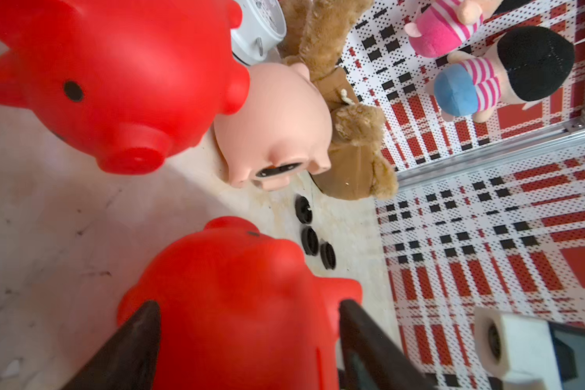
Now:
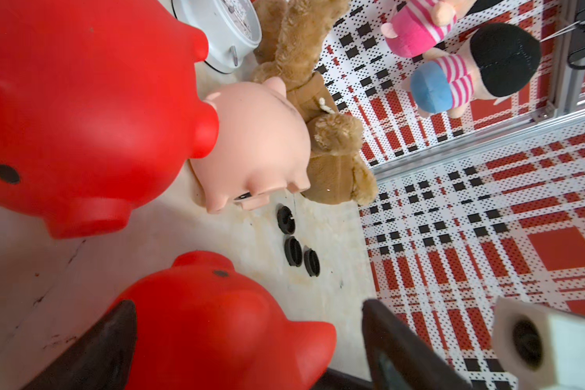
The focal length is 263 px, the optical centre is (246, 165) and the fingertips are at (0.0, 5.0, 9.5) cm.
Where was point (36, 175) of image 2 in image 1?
[96, 95]
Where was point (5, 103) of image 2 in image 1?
[78, 25]
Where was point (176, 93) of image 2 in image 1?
[215, 48]
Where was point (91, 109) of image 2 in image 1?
[146, 42]
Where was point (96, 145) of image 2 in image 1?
[147, 73]
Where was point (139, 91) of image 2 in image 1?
[185, 36]
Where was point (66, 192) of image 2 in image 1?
[117, 115]
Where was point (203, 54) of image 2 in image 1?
[238, 22]
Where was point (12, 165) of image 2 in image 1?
[78, 83]
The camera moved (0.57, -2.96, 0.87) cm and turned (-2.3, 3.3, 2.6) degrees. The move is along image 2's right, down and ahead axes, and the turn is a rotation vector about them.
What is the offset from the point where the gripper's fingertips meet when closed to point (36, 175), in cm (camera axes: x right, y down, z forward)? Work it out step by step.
Same point in image 1: (96, 95)
Lens distortion: small
Without the rotation = (96, 95) rotated by (2.3, -3.3, -2.6) degrees = (70, 88)
Parallax in y = 88 - 175 = -87 px
Pixels from centre = 88 - 165 = -77 px
Depth = (focal length · move down - pixels from centre · move ahead) / parallax = (263 · (-2.96) - (-77) · 0.87) / (-87) = (-778.48 - (-66.99)) / (-87) = -711.49 / (-87) = 8.2 cm
Right of the camera = (x - centre x) · depth / focal length = (36 - 246) · 8.2 / 263 = -6.5 cm
Down from the camera = (y - centre y) · depth / focal length = (175 - 165) · 8.2 / 263 = 0.3 cm
Offset = (right, down, depth) - fingertips = (-6.5, 0.3, 8.2) - (0.0, 5.0, 9.5) = (-6.5, -4.7, -1.3) cm
Is that point where the fingertips would close? no
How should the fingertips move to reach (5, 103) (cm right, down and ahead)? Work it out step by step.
Same point in image 1: (78, 25)
Lens distortion: small
Without the rotation = (78, 25) rotated by (2.3, -3.3, -2.6) degrees = (45, 14)
Parallax in y = 14 - 103 = -89 px
Pixels from centre = 14 - 165 = -151 px
Depth = (focal length · move down - pixels from centre · move ahead) / parallax = (263 · (-2.96) - (-151) · 0.87) / (-89) = (-778.48 - (-131.37)) / (-89) = -647.11 / (-89) = 7.3 cm
Right of the camera = (x - centre x) · depth / focal length = (5 - 246) · 7.3 / 263 = -6.7 cm
Down from the camera = (y - centre y) · depth / focal length = (103 - 165) · 7.3 / 263 = -1.7 cm
Offset = (right, down, depth) - fingertips = (-6.7, -1.7, 7.3) - (0.0, 5.0, 9.5) = (-6.7, -6.7, -2.2) cm
Is that point where the fingertips would close? no
